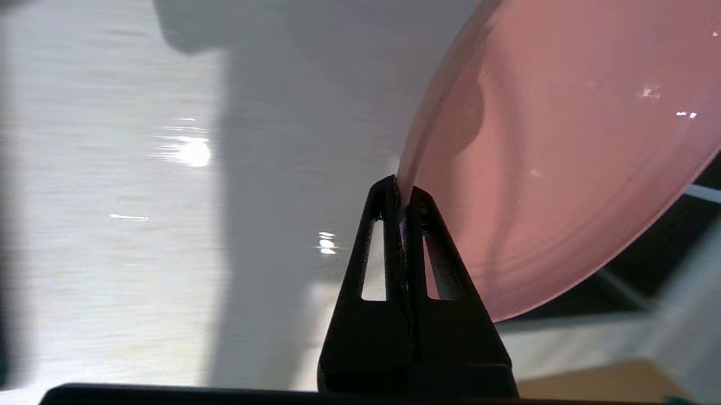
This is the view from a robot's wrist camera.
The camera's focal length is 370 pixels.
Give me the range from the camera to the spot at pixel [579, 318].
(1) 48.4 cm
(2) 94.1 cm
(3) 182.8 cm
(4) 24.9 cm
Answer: 1
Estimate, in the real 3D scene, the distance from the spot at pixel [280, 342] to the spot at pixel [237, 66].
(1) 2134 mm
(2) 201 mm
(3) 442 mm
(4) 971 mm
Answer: 2
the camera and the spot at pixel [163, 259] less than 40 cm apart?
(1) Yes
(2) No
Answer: 1
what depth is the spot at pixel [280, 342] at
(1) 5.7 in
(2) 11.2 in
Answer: 2
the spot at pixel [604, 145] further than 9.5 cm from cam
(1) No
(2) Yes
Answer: 2
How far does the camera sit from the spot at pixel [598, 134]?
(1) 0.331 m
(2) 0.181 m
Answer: 2
